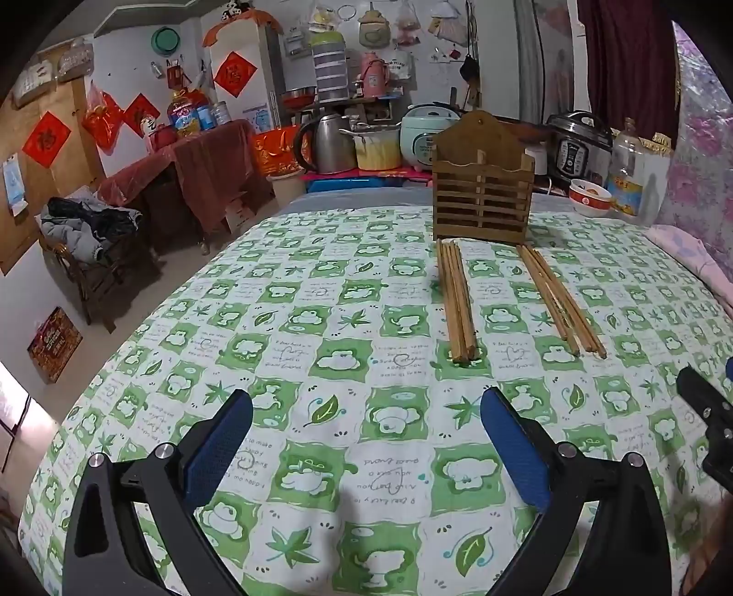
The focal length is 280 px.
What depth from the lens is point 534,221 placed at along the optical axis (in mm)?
432

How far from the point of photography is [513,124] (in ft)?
1.871

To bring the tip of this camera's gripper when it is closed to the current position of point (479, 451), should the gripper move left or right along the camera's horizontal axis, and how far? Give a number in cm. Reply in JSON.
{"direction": "right", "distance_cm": 6.8}

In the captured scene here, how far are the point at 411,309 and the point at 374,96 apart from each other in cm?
192.9

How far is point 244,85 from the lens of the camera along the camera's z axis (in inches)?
60.04

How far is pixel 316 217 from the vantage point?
1.705ft

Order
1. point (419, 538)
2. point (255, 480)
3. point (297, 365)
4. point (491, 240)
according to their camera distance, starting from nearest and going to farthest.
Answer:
1. point (419, 538)
2. point (255, 480)
3. point (297, 365)
4. point (491, 240)

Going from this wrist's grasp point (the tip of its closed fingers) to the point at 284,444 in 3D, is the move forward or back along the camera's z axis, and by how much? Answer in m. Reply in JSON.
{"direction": "forward", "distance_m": 0.030}

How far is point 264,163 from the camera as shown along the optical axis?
168.3cm

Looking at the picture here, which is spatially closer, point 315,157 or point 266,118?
point 315,157

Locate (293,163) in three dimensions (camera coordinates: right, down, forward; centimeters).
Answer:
(-49.8, -100.2, 166.9)

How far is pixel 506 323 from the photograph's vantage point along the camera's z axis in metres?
0.238

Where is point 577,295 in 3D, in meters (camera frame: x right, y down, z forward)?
(0.243, -0.019, 0.261)

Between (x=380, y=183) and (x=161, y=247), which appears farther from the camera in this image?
(x=161, y=247)

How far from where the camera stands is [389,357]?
21.8 centimetres

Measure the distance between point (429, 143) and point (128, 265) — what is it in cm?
206.3

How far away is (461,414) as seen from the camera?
0.561 feet

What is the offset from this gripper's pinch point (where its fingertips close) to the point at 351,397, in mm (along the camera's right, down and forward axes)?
(-11, 24, 59)

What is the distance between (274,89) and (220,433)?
2.505 meters

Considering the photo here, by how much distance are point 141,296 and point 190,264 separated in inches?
15.53

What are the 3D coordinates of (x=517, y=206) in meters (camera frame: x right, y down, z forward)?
(0.205, -0.146, 0.329)

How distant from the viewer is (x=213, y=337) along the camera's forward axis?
24.9cm

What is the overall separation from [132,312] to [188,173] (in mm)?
859

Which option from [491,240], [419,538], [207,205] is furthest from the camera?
[207,205]

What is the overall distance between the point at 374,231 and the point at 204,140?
147.9cm

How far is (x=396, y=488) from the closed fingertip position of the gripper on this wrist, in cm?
6.6

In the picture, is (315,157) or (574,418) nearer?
(574,418)
